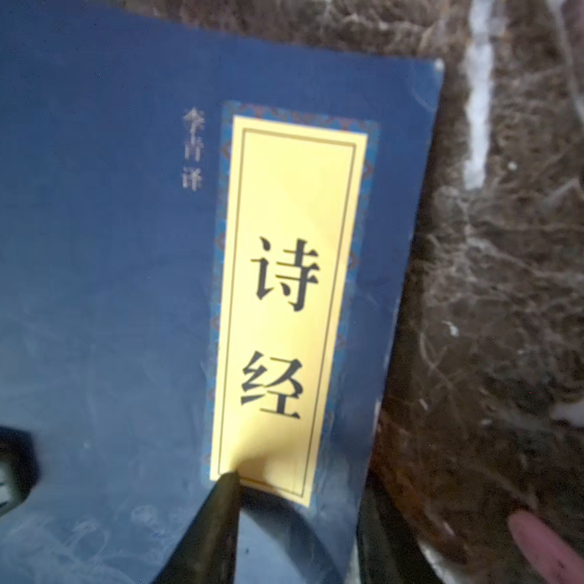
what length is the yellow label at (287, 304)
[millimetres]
about 89 millimetres

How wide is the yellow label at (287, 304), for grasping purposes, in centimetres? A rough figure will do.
about 3 centimetres

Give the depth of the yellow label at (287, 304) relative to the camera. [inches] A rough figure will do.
about 3 inches

